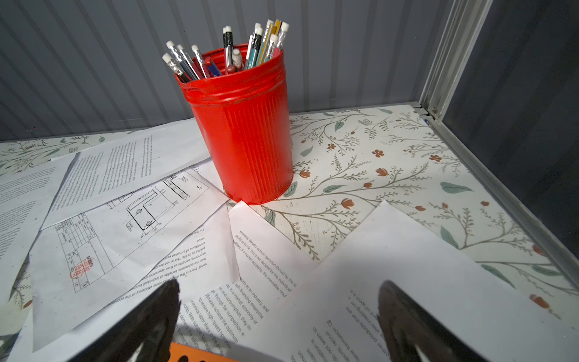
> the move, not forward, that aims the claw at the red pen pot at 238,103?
35 millimetres to the left; 60 millimetres up
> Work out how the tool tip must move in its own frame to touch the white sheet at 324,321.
40 millimetres to the right; 91 millimetres down; 40 millimetres forward
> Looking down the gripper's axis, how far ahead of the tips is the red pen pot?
130 millimetres
